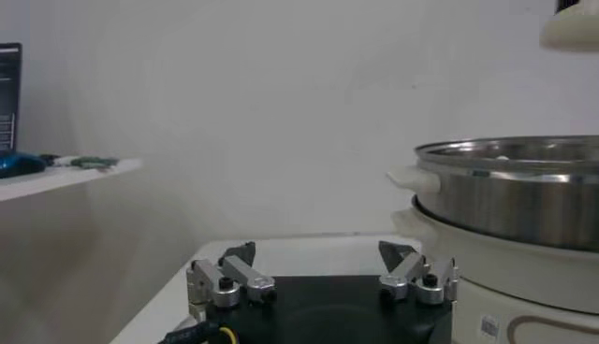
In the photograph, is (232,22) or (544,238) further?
(232,22)

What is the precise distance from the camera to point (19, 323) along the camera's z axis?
0.831 meters

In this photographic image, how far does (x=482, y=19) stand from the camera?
61.7cm

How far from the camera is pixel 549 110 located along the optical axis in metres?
0.633

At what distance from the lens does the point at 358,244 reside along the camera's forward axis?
0.657m

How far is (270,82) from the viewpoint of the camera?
0.672 metres

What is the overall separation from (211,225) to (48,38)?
56.2 centimetres

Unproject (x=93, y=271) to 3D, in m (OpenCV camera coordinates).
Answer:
(-0.532, 0.243, 0.789)

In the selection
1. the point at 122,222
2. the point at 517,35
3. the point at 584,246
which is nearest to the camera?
the point at 584,246

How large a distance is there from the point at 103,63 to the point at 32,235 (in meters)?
0.478

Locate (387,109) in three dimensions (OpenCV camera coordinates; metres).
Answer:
(0.187, -0.144, 0.662)

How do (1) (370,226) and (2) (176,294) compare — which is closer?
(2) (176,294)

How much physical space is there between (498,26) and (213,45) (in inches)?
23.22

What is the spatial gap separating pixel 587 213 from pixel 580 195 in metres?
0.014

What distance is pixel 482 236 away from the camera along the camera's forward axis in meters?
0.283

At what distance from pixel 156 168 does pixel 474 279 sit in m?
0.676

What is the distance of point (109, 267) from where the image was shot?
0.783 meters

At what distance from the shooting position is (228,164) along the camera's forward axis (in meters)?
0.712

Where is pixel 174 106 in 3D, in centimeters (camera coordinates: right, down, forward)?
(-28.4, -16.1, 69.8)

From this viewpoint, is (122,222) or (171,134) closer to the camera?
(171,134)

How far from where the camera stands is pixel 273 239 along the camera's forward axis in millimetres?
714

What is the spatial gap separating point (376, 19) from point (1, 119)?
77.1 cm

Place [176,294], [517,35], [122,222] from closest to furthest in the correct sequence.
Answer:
1. [176,294]
2. [517,35]
3. [122,222]
